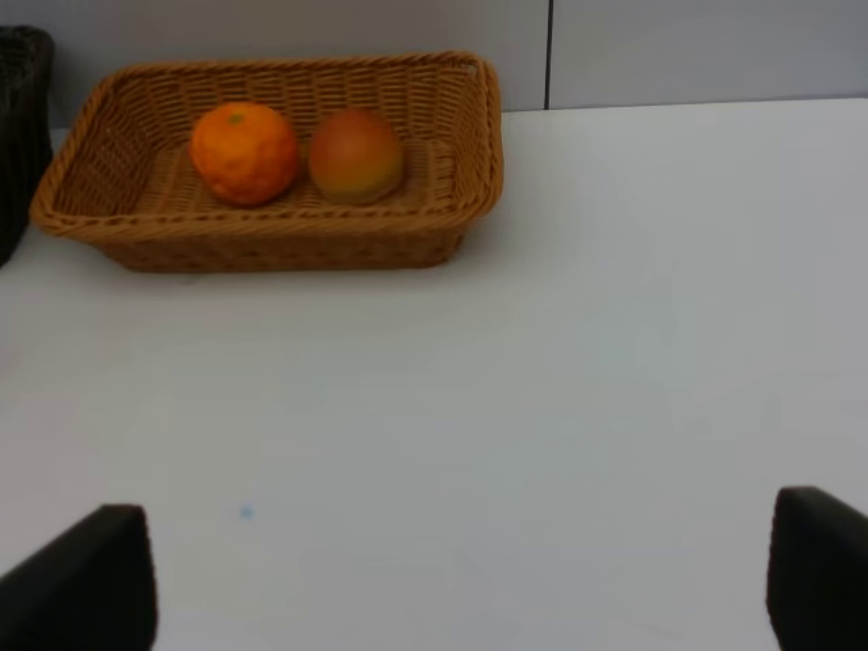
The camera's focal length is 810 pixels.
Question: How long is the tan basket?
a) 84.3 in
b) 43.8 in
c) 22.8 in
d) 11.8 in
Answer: d

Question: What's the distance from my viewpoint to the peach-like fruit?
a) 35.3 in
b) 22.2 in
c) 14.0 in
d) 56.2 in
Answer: b

